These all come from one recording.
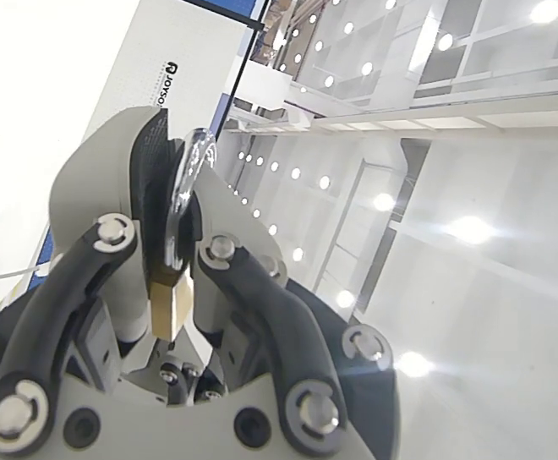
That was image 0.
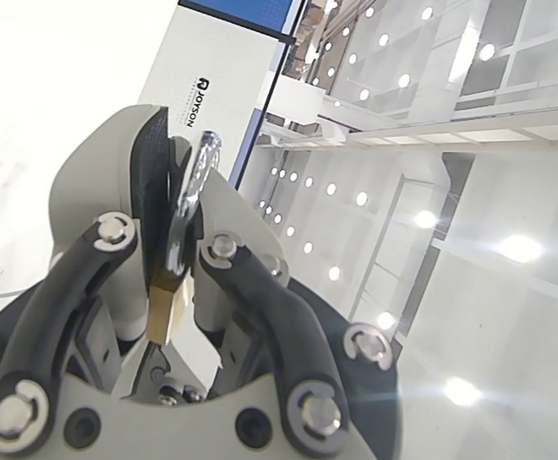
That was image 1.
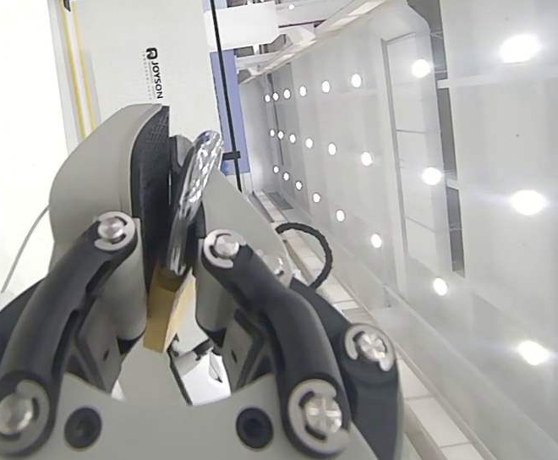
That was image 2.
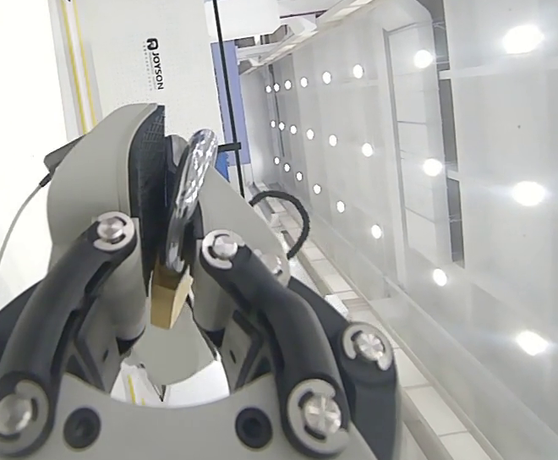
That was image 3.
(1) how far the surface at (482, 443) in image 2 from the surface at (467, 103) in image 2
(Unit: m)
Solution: Looks like 5.01 meters.
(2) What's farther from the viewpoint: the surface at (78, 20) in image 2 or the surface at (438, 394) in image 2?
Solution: the surface at (438, 394) in image 2
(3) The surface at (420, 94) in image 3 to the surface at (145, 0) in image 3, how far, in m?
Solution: Just about 5.32 meters.
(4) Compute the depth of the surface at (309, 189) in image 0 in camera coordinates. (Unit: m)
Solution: The camera is 8.64 meters from the surface at (309, 189) in image 0.
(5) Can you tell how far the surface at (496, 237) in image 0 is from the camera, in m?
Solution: It's about 6.12 meters away.
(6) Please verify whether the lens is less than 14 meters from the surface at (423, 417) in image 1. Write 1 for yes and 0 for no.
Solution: 1
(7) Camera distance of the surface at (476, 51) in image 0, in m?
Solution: It's 6.34 meters away.
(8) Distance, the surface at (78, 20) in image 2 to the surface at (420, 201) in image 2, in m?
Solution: That's roughly 6.14 meters.
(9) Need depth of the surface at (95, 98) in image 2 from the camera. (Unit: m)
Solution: I'd say 2.89 meters.
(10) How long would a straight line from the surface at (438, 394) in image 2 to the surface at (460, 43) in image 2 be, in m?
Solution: 5.52 meters
